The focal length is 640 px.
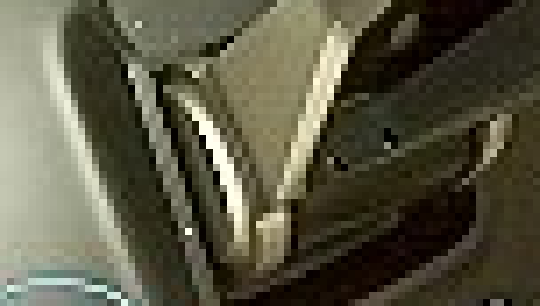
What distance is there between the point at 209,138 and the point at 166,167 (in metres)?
0.045

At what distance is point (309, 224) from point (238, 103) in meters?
0.076

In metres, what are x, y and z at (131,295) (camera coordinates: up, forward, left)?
(-0.082, 0.362, 0.080)

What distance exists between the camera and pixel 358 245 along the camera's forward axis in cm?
46.1

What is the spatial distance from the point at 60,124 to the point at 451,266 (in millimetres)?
278

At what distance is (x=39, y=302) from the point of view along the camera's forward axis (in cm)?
33.8

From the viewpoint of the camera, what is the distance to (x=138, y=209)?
0.358 m

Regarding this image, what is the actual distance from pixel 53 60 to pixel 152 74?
0.063m

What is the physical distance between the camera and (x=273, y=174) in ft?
0.956

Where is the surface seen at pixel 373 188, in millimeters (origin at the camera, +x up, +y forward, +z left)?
(-18, 340, -53)

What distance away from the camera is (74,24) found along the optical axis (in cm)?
36.3

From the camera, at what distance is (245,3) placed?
445mm

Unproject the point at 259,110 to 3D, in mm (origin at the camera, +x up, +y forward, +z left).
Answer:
(19, 282, 5)

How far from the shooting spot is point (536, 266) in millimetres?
484

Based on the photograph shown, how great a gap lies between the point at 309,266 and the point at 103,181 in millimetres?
160

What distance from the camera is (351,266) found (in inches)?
17.17

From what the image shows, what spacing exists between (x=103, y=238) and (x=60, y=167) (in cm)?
4.7

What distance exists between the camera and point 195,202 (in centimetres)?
35.3
